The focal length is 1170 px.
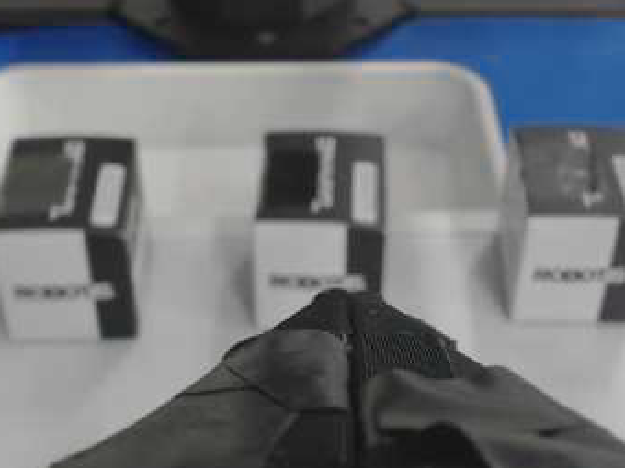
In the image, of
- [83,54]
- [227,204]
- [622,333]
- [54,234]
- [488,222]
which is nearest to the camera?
[54,234]

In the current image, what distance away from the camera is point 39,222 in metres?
0.421

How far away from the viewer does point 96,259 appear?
42.7 cm

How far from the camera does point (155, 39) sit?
77.0 centimetres

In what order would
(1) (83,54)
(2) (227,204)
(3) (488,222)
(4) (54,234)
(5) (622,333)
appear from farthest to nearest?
(1) (83,54)
(2) (227,204)
(3) (488,222)
(5) (622,333)
(4) (54,234)

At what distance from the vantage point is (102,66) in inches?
26.97

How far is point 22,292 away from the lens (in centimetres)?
43.5

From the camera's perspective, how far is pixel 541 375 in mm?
441

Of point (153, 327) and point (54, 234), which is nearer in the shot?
point (54, 234)

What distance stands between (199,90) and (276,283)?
26.6cm

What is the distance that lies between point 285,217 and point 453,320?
0.285 ft

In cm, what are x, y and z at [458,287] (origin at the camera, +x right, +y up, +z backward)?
(6.0, -2.2, -47.8)

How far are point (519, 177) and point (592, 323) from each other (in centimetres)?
6.6

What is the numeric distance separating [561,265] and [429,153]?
0.239 metres

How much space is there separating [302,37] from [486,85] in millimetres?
123

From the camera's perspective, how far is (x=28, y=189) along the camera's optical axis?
0.436 meters

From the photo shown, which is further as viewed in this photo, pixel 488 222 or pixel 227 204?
pixel 227 204

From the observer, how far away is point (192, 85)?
2.232 feet

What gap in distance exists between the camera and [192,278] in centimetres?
48.3

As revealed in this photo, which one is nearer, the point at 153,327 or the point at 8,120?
the point at 153,327

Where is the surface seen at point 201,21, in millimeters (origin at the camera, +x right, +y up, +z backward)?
(-73, 140, -777)

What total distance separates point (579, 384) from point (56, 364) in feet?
0.650

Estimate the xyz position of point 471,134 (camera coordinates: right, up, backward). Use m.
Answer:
(0.089, 0.056, -0.658)
